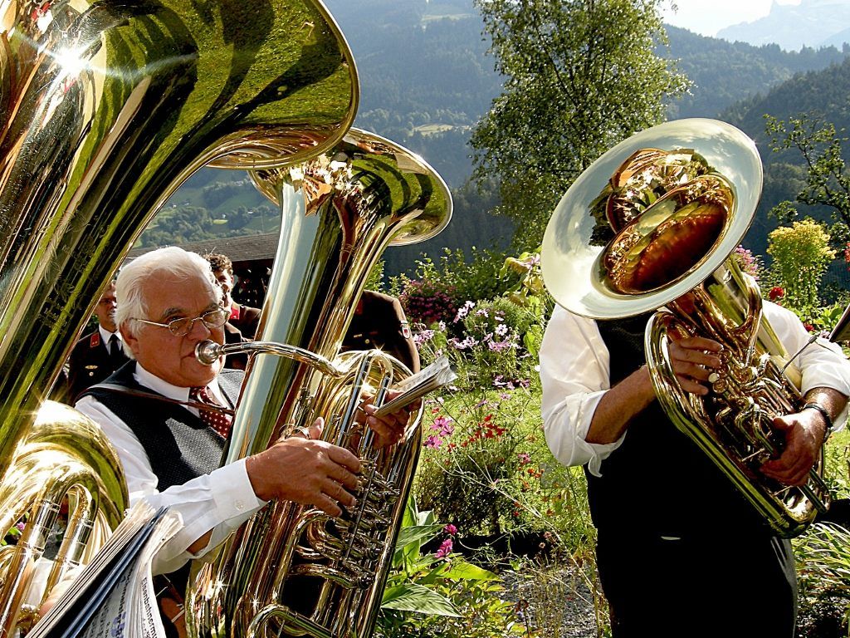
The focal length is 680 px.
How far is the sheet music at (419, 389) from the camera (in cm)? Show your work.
Opposite edges: (374, 415), (452, 366)
Real span ≈ 22.1 cm
Apparent span = √((452 - 374)² + (415 - 366)²) = 92 px
Distance from the camera = focal length × real span / apparent span = 680 × 22.1 / 92 = 163.3 cm
